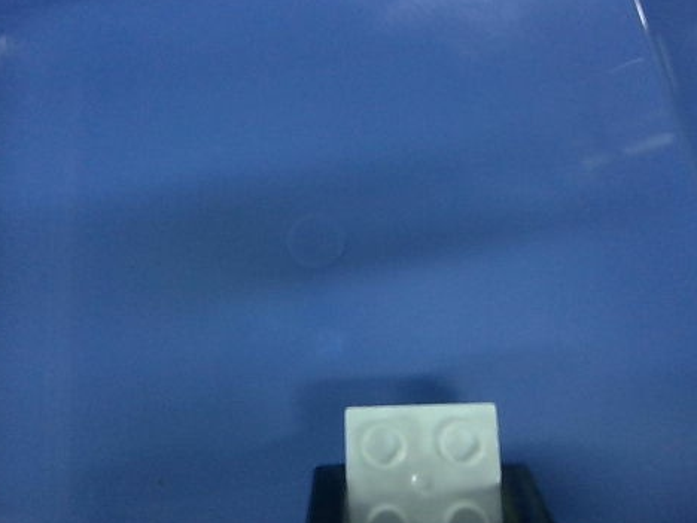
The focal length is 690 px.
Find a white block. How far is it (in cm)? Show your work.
Pixel: (423, 485)
Opposite edges: (347, 489), (500, 484)
Size in the image = √((500 − 347)² + (489 − 484)²) = 153 px
Physical size ≈ 3.1 cm
Depth = focal length × physical size ÷ size in the image = 690 × 3.1 ÷ 153 = 14.0 cm
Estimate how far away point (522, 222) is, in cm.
19.0
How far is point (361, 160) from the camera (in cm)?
19.9
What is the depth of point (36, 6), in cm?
22.4
